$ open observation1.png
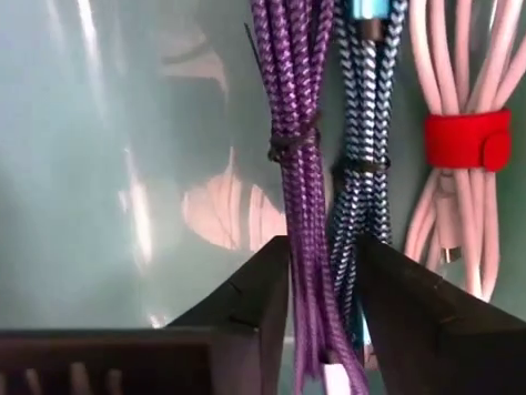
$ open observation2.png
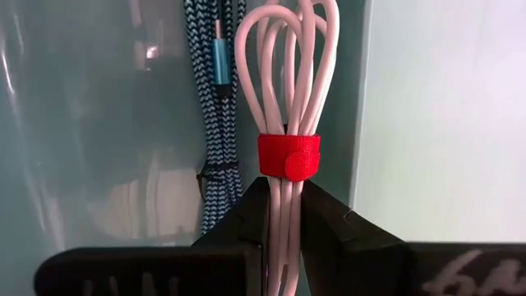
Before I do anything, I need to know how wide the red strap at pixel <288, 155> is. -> ~0.019 metres
